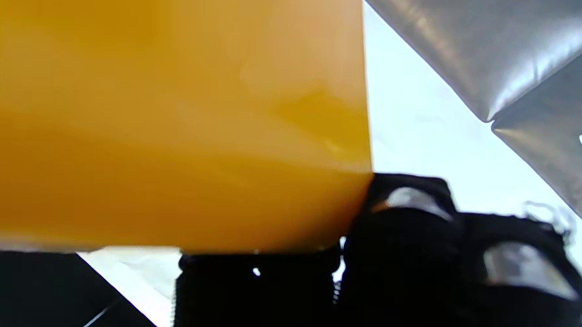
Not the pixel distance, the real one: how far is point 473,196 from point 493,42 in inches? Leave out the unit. 9
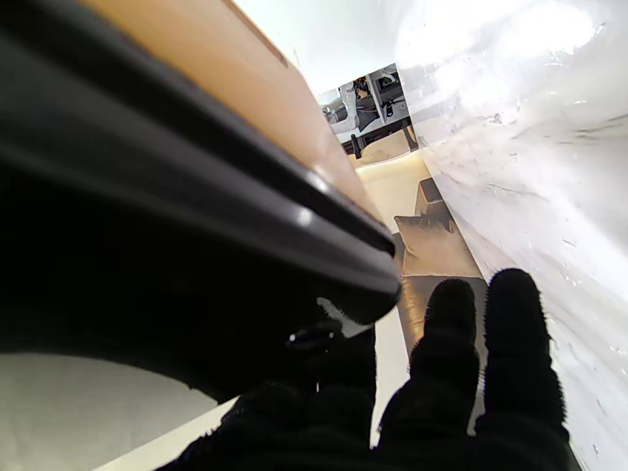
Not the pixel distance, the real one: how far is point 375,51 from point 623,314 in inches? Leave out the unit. 43
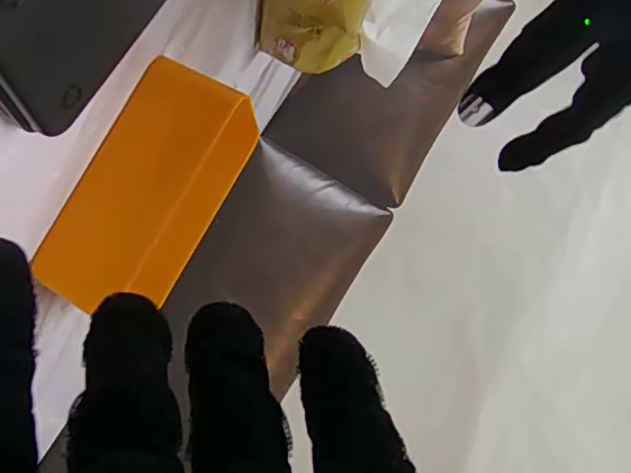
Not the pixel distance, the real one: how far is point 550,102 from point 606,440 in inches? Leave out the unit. 17
